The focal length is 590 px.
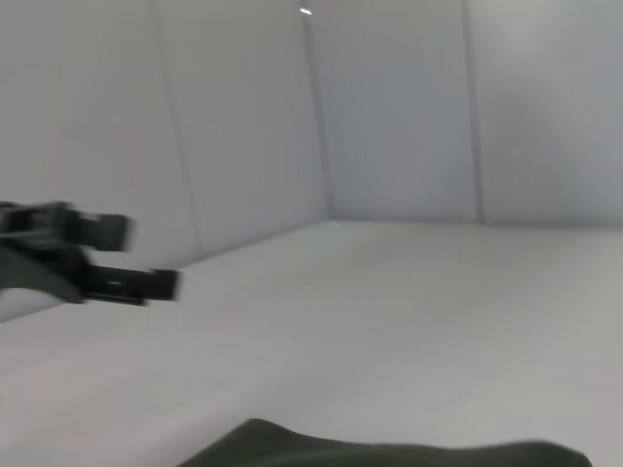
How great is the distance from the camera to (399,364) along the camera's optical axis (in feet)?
1.90

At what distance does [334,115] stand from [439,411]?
0.93 metres

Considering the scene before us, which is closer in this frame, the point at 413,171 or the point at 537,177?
the point at 537,177

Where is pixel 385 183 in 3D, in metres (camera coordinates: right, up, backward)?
(0.148, 0.113, -1.265)

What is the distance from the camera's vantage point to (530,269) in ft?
2.86

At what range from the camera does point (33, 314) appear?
877mm

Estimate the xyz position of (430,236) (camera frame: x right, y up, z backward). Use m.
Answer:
(0.221, -0.002, -1.144)

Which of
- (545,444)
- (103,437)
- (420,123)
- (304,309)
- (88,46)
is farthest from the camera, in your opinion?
(420,123)

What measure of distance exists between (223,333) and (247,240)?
496 millimetres

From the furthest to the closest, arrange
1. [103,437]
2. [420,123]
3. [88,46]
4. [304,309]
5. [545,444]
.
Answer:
[420,123], [88,46], [304,309], [103,437], [545,444]

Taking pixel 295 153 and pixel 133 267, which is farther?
pixel 295 153

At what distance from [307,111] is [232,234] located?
1.081ft

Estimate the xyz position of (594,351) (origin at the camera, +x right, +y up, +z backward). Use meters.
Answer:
(0.265, -0.111, -0.570)

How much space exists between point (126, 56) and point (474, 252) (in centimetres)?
66.6

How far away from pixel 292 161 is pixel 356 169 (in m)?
0.15

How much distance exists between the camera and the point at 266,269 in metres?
1.03

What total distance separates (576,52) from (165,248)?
0.76 m

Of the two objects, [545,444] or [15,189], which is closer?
[545,444]

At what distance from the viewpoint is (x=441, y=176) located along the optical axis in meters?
1.17

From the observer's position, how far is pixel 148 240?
3.397 feet

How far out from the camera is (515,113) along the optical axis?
104.2cm

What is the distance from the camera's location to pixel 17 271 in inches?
14.94

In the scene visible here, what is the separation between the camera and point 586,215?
100.7 centimetres
